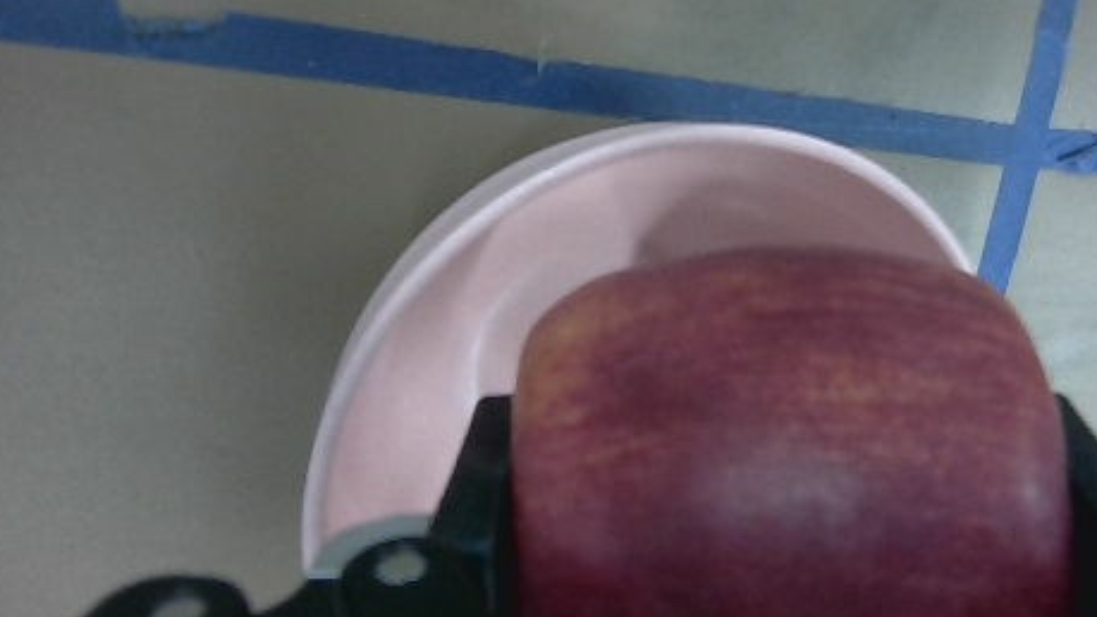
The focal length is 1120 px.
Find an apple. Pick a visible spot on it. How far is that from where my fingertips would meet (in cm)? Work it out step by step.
Where the fingertips would meet: pixel (771, 454), depth ≈ 15.9 cm
Apple: pixel (792, 455), depth ≈ 11.7 cm
Ahead = object depth - fingertip depth = 11.7 - 15.9 = -4.2 cm
Right of the fingertips ≈ -0.1 cm
Down from the fingertips ≈ -1.0 cm
Straight-line distance = sqrt(ahead^2 + right^2 + down^2) = sqrt((-4.2)^2 + (-0.1)^2 + (-1.0)^2) = 4.3 cm
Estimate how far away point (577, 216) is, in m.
0.220
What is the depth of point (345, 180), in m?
0.206
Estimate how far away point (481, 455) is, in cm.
13.4
